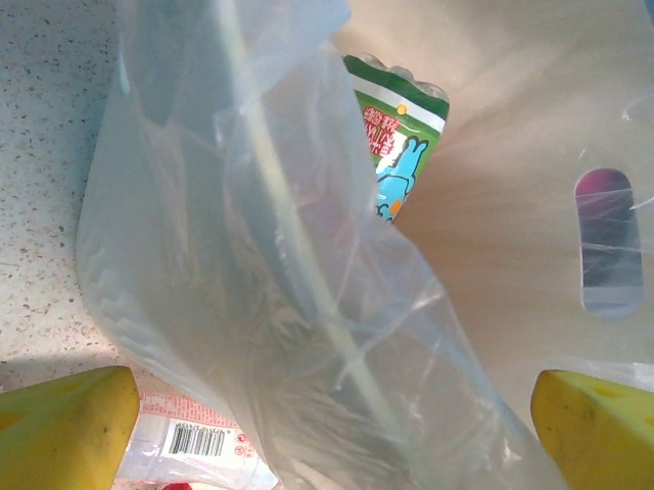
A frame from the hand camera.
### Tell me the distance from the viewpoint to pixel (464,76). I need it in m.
0.254 m

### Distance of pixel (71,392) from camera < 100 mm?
yes

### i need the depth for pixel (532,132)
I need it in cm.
24.7 cm

